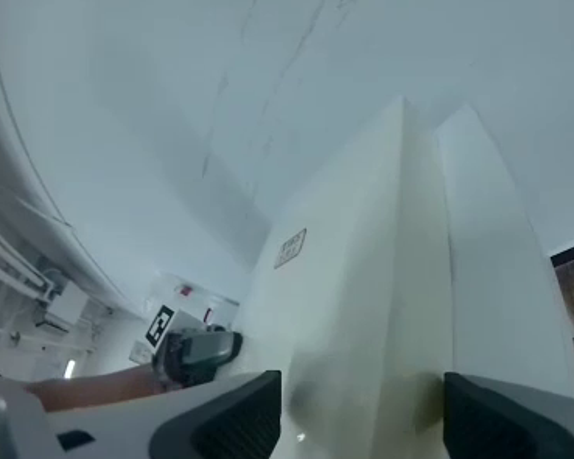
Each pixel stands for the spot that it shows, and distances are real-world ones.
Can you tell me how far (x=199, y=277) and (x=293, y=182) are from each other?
42.06 inches

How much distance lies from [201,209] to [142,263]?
1.06 meters

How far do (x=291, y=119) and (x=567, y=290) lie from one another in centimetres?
97.4

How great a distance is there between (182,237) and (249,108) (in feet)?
2.43

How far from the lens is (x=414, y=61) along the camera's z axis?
30.2 centimetres

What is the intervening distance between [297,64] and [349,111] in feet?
0.41

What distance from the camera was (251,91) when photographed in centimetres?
45.1

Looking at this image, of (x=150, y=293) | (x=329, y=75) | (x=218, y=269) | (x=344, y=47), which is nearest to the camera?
(x=344, y=47)

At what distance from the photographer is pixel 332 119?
0.44 meters

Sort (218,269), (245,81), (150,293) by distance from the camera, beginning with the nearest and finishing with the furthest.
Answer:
1. (245,81)
2. (218,269)
3. (150,293)

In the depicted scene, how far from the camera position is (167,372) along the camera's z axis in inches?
8.98

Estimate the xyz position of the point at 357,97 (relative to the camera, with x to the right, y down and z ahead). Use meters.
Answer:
(0.114, -0.243, 0.388)

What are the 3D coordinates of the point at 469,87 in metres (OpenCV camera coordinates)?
(0.284, -0.252, 0.288)

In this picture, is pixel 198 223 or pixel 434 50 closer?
pixel 434 50

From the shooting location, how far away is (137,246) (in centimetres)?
135.3

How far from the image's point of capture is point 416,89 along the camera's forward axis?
33.3 centimetres

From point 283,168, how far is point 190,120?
254mm

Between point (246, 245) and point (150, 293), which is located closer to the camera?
point (246, 245)

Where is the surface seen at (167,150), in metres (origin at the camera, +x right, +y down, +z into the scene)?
(-0.342, -0.222, 0.657)

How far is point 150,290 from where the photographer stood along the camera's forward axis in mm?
1541

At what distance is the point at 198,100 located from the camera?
0.50 m

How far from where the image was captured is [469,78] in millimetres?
278
